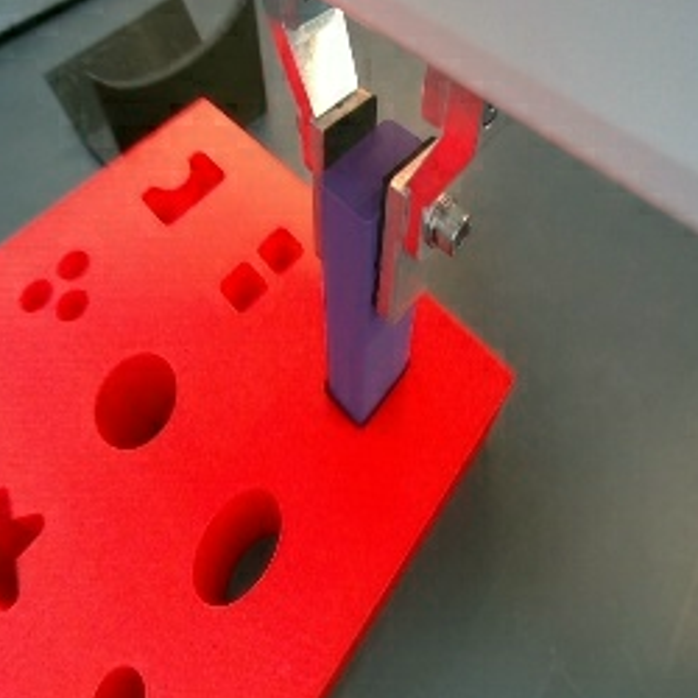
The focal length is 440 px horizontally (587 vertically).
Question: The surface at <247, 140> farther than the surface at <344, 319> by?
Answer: 4 in

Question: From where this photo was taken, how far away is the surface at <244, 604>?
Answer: 6 in

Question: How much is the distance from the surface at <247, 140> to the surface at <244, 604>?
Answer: 8 in

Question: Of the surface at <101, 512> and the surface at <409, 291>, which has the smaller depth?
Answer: the surface at <409, 291>

